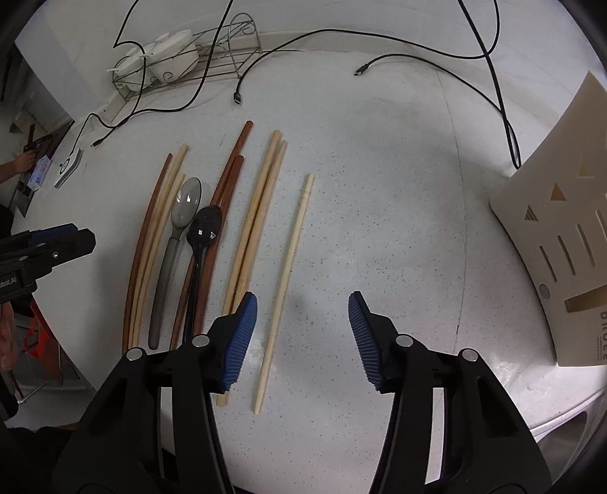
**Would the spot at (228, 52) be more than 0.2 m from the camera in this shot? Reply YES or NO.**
YES

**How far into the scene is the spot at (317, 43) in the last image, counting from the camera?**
0.272 m

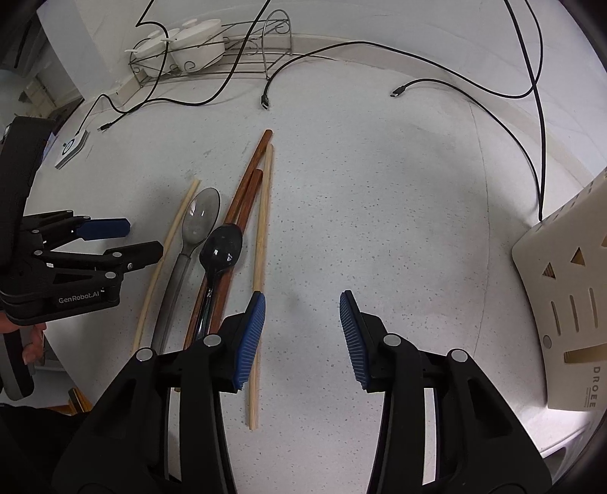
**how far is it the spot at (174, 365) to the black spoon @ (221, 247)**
0.109 m

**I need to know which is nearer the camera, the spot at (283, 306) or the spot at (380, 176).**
the spot at (283, 306)

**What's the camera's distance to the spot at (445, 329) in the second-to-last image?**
0.144 m

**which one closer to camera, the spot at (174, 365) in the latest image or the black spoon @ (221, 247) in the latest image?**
the spot at (174, 365) in the latest image

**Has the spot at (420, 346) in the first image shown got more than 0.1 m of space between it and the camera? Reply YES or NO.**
NO

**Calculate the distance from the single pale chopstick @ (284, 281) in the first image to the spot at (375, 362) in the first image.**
0.107 m

